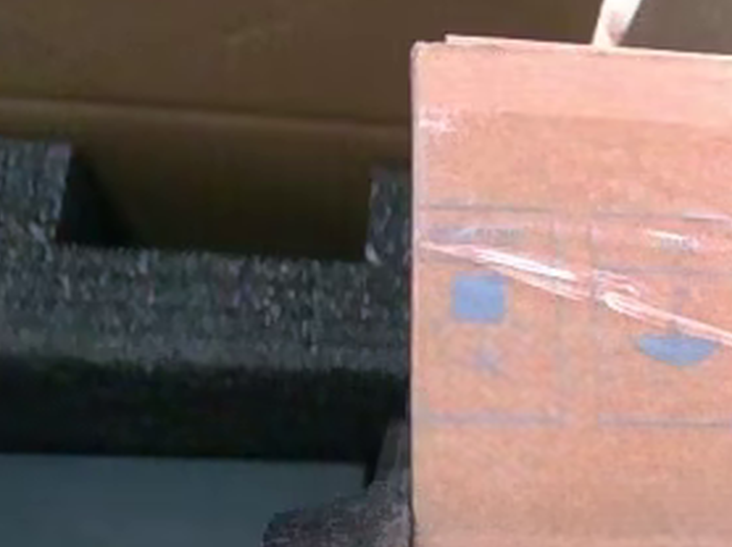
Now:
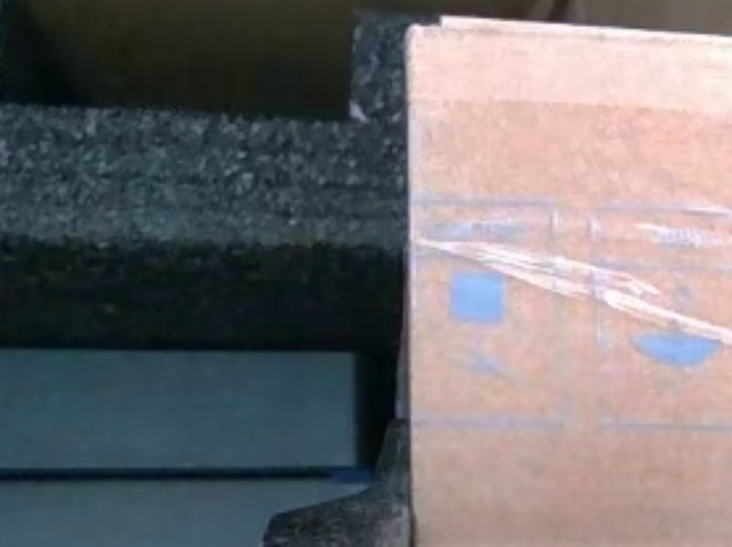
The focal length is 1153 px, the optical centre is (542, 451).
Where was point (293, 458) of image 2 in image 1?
out of view
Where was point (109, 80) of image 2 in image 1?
[157, 222]
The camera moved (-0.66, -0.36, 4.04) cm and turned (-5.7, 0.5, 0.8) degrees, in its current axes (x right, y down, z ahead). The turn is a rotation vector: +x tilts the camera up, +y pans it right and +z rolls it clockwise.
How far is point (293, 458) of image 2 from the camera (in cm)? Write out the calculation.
Same point in image 1: out of view, so can't triangulate
Depth ≈ 36.1 cm
